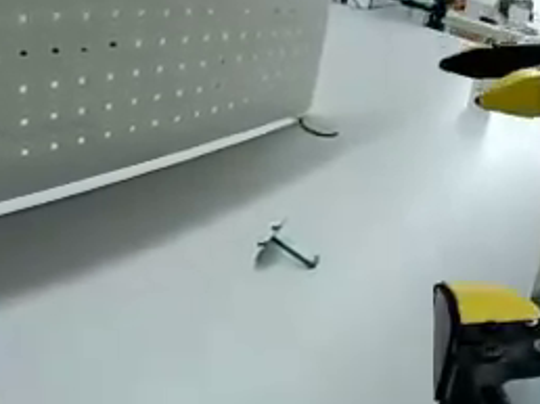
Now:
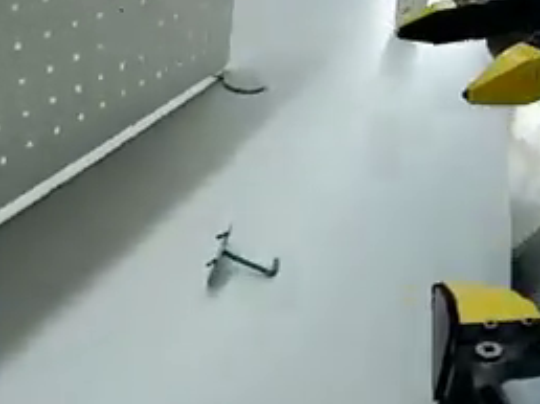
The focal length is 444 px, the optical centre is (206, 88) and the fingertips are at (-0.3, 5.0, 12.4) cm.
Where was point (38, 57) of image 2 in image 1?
[128, 61]
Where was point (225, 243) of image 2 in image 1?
[276, 233]
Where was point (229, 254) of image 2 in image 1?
[278, 242]
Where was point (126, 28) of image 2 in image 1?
[209, 55]
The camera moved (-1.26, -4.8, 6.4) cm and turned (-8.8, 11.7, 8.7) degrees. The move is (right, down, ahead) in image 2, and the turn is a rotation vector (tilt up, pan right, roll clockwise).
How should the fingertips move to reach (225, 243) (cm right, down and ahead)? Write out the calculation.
Match in image 1: (276, 233)
Lens distortion: small
Corrected for the turn = (276, 233) rotated by (8.8, -11.7, -8.7) degrees = (199, 154)
Shift in y = 154 - 243 = -89 px
Pixels from centre = 154 - 88 = 66 px
Depth = (focal length × move down - pixels from centre × move ahead) / shift = (444 × (-4.8) - 66 × 6.4) / (-89) = (-2131.2 - 422.4) / (-89) = -2553.6 / (-89) = 28.7 cm
Right of the camera ≈ 1.3 cm
Down from the camera ≈ 10.5 cm
From the fingertips = (right, down, depth) - fingertips = (1.3, 10.5, 28.7) - (-0.3, 5.0, 12.4) = (1.6, 5.5, 16.3) cm
Would the fingertips close on that exact spot? no
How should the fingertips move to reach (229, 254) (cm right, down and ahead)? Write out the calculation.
Match in image 1: (278, 242)
Lens distortion: small
Corrected for the turn = (278, 242) rotated by (8.8, -11.7, -8.7) degrees = (202, 162)
Shift in y = 162 - 254 = -92 px
Pixels from centre = 162 - 88 = 74 px
Depth = (focal length × move down - pixels from centre × move ahead) / shift = (444 × (-4.8) - 74 × 6.4) / (-92) = (-2131.2 - 473.6) / (-92) = -2604.8 / (-92) = 28.3 cm
Right of the camera ≈ 1.6 cm
Down from the camera ≈ 11.2 cm
From the fingertips = (right, down, depth) - fingertips = (1.6, 11.2, 28.3) - (-0.3, 5.0, 12.4) = (1.9, 6.2, 15.9) cm
Would the fingertips close on that exact spot? no
